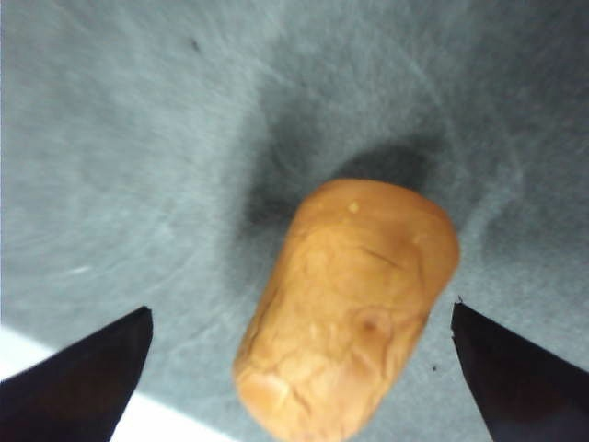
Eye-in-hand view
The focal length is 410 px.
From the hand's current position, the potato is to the right.
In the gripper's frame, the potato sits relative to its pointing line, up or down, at 0.4 inches up.
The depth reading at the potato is 4.2 inches.
